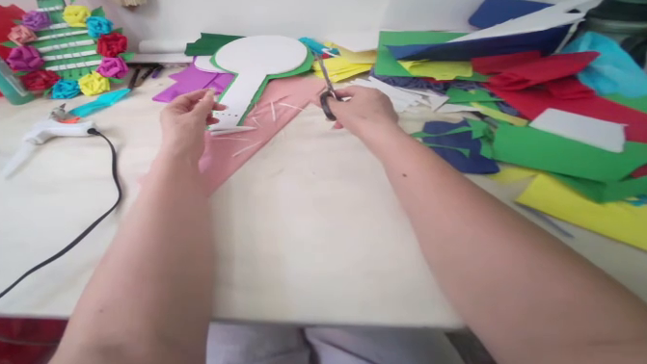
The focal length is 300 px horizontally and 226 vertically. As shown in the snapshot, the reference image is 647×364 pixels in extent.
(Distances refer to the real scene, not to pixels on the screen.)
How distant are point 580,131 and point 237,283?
436 mm

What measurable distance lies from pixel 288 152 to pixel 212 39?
1.543 feet

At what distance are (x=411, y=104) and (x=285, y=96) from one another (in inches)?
7.62

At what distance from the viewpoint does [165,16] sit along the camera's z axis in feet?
1.75

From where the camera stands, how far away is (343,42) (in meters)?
0.67

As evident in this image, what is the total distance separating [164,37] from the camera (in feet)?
1.88

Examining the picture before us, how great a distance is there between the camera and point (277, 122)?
43.2 centimetres

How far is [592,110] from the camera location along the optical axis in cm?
44.8

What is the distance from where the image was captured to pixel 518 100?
1.507ft

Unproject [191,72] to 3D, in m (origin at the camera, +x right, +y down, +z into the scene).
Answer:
(-0.262, -0.288, 0.530)

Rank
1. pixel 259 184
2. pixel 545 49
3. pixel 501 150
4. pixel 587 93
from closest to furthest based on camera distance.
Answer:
pixel 259 184 < pixel 501 150 < pixel 587 93 < pixel 545 49

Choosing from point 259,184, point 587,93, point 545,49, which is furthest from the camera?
point 545,49

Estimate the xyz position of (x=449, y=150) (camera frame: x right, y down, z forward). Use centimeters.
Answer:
(14.6, -5.7, 41.9)

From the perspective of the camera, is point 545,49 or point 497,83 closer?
point 497,83

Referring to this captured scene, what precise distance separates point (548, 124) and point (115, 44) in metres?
0.68

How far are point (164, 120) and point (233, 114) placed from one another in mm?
135

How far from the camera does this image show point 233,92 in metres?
0.47

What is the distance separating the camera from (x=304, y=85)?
1.690ft

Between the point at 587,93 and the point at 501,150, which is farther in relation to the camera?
the point at 587,93

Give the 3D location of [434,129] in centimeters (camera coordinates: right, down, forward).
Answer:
(14.4, -9.8, 45.1)

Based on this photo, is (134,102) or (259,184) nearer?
(259,184)

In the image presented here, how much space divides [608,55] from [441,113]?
23.2 centimetres

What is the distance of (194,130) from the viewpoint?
1.007ft
